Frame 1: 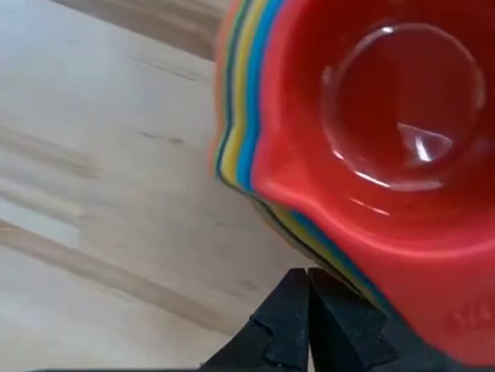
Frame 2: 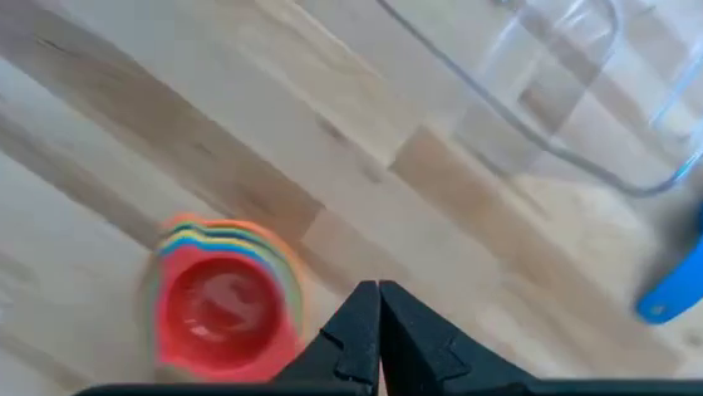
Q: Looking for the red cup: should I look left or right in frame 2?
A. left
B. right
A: A
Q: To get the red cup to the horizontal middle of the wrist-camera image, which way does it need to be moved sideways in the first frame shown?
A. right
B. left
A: B
